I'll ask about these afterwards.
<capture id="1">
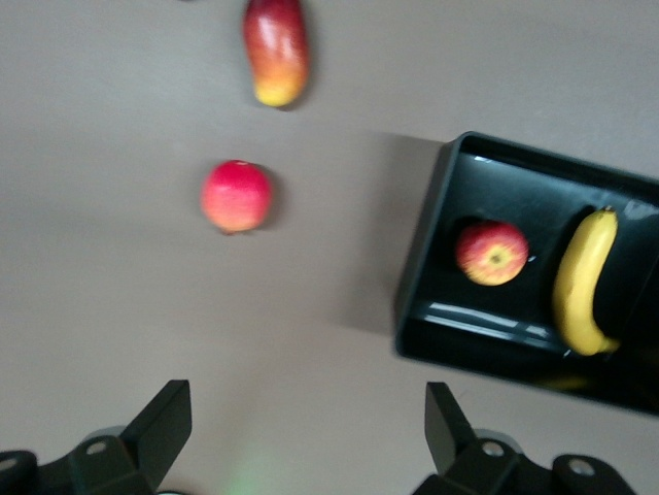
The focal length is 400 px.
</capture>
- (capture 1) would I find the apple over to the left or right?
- right
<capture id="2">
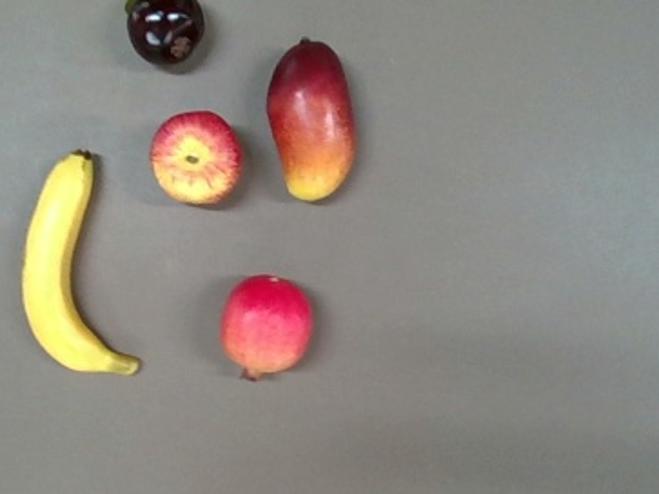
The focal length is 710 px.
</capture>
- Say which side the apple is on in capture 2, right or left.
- left
